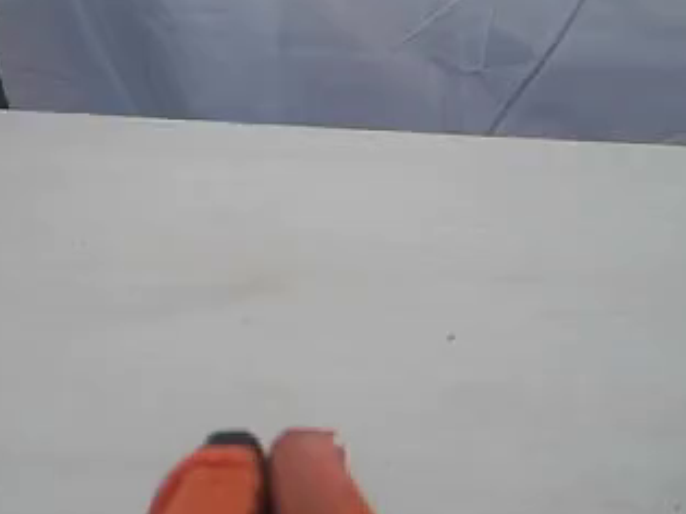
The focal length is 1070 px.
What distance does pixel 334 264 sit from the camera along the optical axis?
0.578 m

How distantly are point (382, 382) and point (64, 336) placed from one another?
5.95 inches

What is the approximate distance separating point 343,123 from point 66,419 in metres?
0.546

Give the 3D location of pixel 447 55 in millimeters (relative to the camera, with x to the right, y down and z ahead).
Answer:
(88, -172, 918)

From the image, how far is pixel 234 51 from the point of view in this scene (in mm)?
914

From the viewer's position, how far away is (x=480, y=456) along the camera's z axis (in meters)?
0.446

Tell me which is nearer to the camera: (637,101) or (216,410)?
(216,410)

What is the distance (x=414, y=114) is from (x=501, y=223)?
12.96 inches

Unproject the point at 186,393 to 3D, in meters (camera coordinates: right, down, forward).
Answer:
(-0.069, 0.060, 0.469)

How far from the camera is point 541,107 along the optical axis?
3.094 feet

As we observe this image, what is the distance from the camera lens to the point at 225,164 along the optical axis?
681 mm

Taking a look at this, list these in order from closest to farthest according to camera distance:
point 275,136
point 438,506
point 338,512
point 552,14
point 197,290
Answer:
point 338,512
point 438,506
point 197,290
point 275,136
point 552,14

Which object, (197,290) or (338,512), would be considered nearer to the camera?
(338,512)

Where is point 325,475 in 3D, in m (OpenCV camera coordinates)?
(-0.002, 0.022, 0.107)

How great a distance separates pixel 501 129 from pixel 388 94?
10.6cm

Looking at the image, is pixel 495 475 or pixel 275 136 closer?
pixel 495 475

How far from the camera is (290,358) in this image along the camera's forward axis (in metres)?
0.497

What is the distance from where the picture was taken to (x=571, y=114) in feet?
3.104

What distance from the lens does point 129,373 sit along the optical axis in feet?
1.570

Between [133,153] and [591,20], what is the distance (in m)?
0.421

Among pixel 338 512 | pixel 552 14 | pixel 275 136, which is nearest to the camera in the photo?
pixel 338 512

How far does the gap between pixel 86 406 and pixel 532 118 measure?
593 millimetres

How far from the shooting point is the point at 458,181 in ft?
2.224
